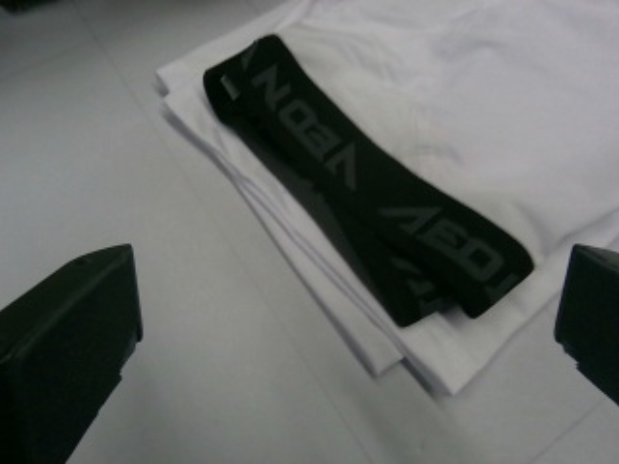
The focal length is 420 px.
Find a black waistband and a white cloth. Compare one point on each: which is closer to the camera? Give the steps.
Black waistband: pixel (432, 256), depth: about 15.9 cm
White cloth: pixel (530, 101), depth: about 20.6 cm
Comparison: 15.9 < 20.6
Answer: black waistband
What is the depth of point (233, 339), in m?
0.169
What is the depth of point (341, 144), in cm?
19.3
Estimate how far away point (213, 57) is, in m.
0.231
